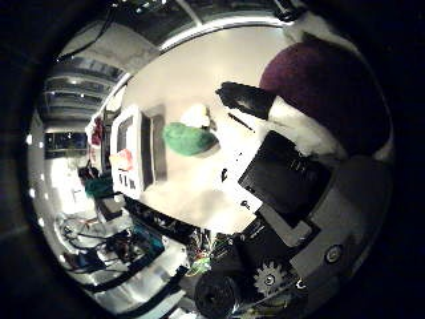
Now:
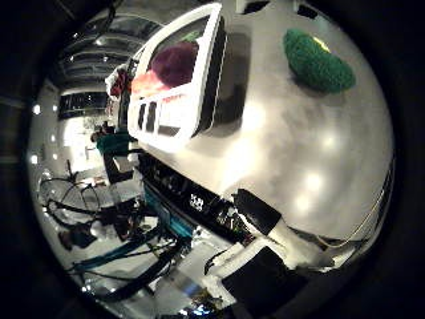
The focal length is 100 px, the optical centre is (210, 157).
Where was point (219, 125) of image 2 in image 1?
[159, 178]
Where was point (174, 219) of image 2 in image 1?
[153, 237]
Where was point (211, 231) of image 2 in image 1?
[170, 237]
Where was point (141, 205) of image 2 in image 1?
[132, 234]
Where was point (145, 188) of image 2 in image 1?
[132, 220]
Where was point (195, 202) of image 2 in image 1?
[161, 223]
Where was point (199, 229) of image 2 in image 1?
[164, 238]
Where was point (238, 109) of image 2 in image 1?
[164, 169]
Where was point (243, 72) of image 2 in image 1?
[163, 146]
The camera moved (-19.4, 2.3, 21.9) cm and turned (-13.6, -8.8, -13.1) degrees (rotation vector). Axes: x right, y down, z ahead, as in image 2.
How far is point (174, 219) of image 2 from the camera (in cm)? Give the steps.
In image 1: (153, 237)
Lens distortion: too large to triangulate
Estimated depth ~ 33.1 cm
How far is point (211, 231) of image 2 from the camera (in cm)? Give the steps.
In image 1: (170, 237)
Lens distortion: too large to triangulate
Estimated depth ~ 23.3 cm
